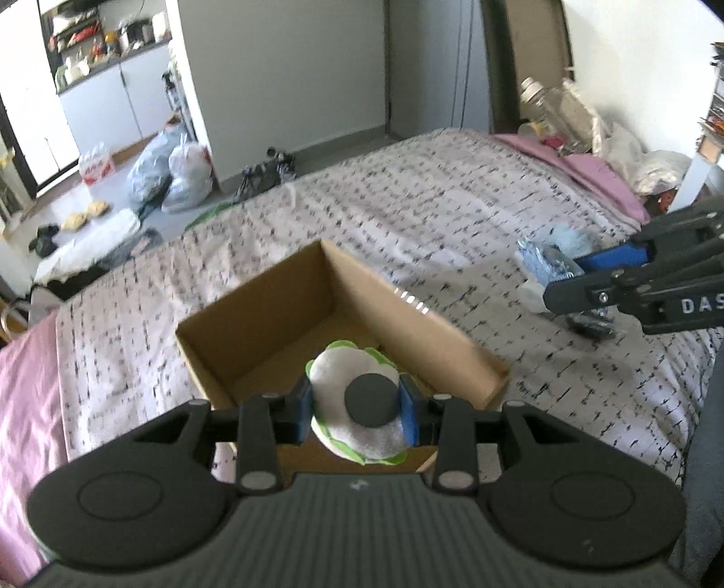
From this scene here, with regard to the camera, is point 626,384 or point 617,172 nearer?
point 626,384

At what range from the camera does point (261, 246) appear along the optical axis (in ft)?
1.484

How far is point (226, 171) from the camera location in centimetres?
134.3

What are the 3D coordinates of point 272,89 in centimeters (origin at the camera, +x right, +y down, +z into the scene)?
(-36.2, -90.8, 119.7)

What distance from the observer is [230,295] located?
0.879 ft

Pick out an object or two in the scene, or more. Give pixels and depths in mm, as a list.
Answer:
- dark disc (353,403): 138 mm
- open cardboard box (254,312): 291 mm

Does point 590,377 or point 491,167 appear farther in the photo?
point 491,167

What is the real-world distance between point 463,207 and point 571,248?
0.667 ft

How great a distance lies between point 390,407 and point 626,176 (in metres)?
0.786

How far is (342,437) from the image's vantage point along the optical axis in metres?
0.134

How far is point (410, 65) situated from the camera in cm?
127.3

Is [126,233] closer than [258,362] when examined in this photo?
No

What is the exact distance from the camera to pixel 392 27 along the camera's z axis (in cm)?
120.3

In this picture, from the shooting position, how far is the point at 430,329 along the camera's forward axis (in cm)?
23.7

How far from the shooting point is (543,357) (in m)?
0.300

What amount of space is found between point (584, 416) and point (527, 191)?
383mm

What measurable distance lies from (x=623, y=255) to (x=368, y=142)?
1690 millimetres

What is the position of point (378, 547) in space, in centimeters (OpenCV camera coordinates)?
(0.3, 3.8, 4.3)
